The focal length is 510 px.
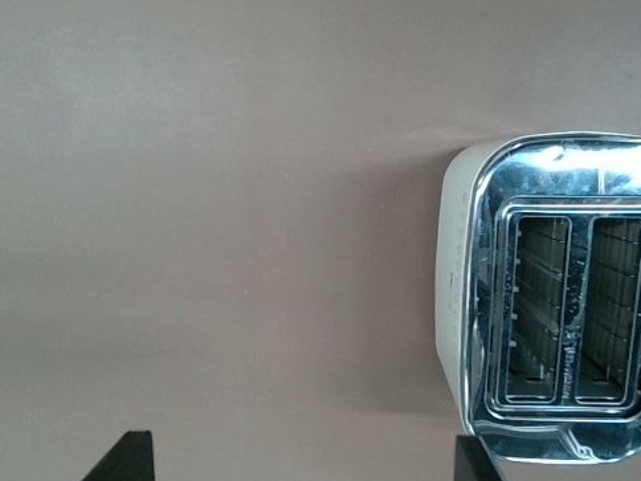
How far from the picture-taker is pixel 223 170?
550 mm

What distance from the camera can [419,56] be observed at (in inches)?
20.34

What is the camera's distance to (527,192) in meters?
0.350

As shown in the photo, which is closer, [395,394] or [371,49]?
[371,49]

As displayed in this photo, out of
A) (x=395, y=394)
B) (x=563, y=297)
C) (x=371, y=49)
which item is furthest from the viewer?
(x=395, y=394)

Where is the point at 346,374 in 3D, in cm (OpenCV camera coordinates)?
(2.9, 15.1, 57.2)

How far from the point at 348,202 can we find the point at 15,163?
1.190 feet

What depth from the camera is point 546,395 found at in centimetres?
37.8

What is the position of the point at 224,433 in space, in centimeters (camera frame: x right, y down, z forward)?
(-11.2, 22.6, 59.5)

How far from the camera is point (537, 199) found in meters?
0.350

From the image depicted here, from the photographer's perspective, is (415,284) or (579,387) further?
(415,284)

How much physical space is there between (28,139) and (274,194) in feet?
0.887

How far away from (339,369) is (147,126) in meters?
0.334

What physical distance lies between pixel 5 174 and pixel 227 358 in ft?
1.025

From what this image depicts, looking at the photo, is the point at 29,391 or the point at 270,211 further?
the point at 29,391

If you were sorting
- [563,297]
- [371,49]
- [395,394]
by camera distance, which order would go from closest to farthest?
[563,297] → [371,49] → [395,394]

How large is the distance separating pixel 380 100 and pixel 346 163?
0.239ft

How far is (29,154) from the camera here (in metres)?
0.564

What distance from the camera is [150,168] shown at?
1.824 ft

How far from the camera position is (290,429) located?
23.14 inches

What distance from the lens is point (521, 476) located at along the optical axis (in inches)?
22.58

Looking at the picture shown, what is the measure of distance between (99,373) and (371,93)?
437mm

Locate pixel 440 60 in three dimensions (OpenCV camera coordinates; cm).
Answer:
(12.1, -18.1, 51.5)
